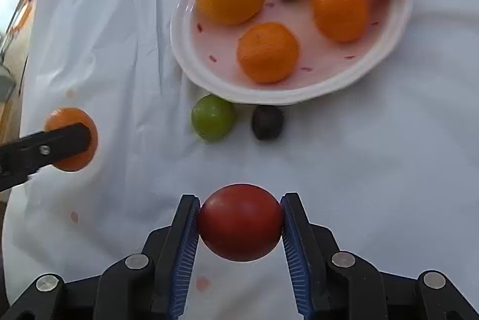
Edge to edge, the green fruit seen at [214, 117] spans 3.3 centimeters.
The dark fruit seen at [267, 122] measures 2.3 centimeters across.
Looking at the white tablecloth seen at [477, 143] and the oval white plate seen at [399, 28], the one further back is the oval white plate.
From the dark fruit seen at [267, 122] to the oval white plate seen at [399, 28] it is 10.9 centimeters.
